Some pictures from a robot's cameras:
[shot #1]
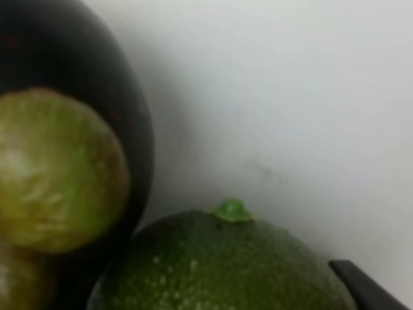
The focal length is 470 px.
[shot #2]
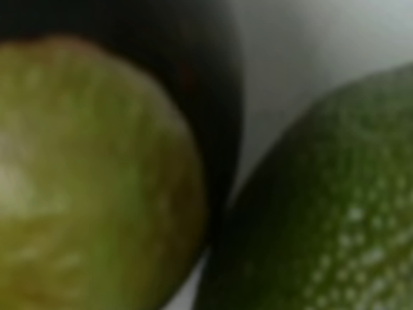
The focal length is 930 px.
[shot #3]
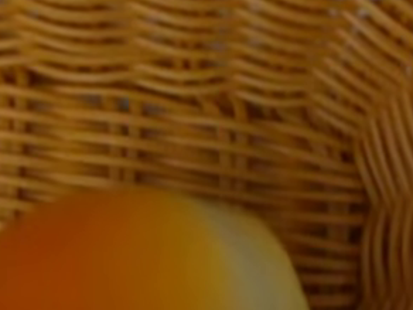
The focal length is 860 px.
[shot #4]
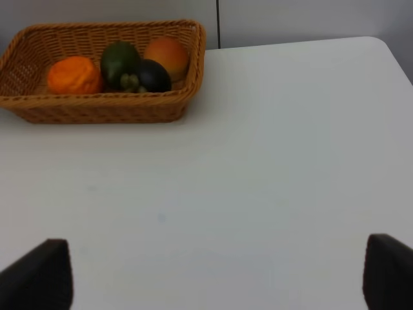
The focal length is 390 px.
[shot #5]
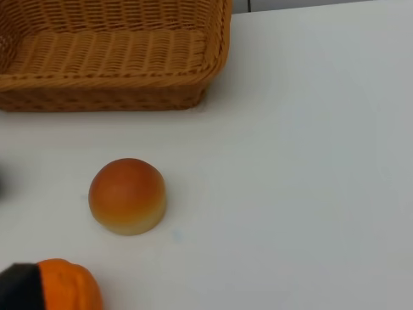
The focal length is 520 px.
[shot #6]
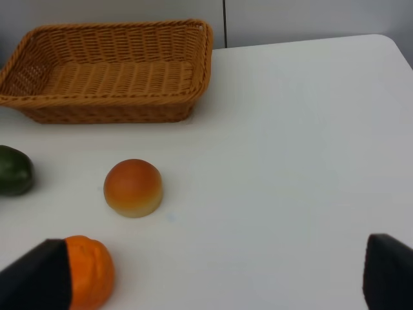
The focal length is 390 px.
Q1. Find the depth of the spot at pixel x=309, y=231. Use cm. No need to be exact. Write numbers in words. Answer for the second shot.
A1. eight centimetres

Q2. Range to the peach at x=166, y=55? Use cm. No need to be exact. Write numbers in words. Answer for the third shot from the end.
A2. fifty-seven centimetres

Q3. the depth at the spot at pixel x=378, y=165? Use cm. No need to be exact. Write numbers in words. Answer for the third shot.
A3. twenty centimetres

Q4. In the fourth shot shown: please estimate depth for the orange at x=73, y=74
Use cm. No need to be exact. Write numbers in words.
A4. fifty-four centimetres

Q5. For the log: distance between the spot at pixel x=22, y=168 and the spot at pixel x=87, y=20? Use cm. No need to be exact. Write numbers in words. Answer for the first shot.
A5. three centimetres

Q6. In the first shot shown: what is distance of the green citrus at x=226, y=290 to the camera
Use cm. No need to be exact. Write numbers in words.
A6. eight centimetres

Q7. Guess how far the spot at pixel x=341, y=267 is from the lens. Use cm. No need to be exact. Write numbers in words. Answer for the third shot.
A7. twenty-one centimetres

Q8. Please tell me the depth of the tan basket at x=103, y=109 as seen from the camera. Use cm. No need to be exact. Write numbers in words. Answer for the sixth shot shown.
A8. fifty-three centimetres

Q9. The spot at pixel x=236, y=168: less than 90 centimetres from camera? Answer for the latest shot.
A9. yes

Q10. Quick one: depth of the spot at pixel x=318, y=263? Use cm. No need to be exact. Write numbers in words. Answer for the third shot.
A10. twenty-one centimetres

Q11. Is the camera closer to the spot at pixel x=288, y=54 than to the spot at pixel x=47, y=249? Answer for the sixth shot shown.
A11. no

